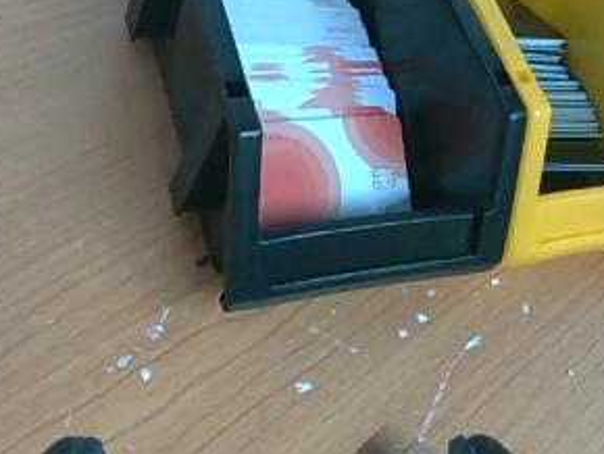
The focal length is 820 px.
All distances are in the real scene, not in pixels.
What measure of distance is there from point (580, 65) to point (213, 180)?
236 mm

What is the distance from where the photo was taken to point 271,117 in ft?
1.09

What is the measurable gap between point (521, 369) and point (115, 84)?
211 millimetres

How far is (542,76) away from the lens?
1.367 ft

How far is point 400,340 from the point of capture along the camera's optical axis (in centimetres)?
33.5

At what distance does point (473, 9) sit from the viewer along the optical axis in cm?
33.0

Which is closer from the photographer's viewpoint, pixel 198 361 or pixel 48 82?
pixel 198 361

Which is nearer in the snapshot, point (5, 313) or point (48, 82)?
point (5, 313)

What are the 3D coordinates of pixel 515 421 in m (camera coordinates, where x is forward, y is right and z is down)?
(0.336, 0.086, 0.078)

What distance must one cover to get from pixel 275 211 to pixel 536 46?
19.3 centimetres

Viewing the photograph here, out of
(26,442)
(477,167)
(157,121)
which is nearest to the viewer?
(26,442)

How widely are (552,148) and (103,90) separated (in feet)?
0.69

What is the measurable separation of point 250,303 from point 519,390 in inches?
5.18

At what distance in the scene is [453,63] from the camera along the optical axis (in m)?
0.33

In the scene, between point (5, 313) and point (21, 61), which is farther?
point (21, 61)

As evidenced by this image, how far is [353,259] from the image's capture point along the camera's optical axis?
298mm

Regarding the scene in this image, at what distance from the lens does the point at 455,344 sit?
1.128 ft

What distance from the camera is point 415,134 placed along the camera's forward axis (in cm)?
35.4

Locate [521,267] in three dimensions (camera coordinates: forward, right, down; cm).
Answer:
(37.8, 10.0, 1.8)

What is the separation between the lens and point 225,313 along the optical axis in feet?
1.02

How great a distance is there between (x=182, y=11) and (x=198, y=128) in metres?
0.07

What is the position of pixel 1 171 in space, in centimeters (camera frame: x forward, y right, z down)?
(30.7, -11.6, -2.1)

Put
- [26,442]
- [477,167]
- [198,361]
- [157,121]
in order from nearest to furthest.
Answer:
[26,442] → [198,361] → [477,167] → [157,121]
